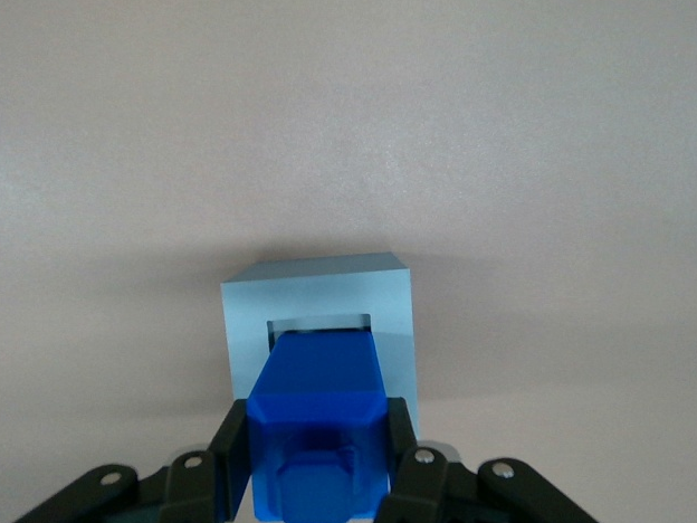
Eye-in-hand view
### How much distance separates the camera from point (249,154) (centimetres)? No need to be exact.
27 centimetres.

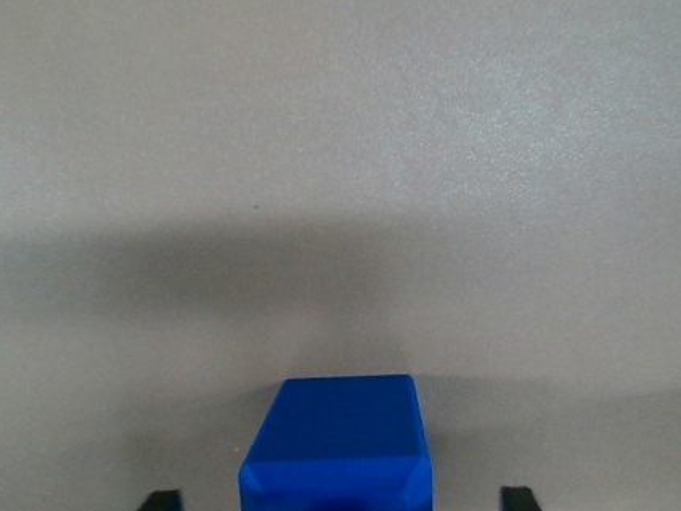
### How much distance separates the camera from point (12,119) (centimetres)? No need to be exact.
21 centimetres.

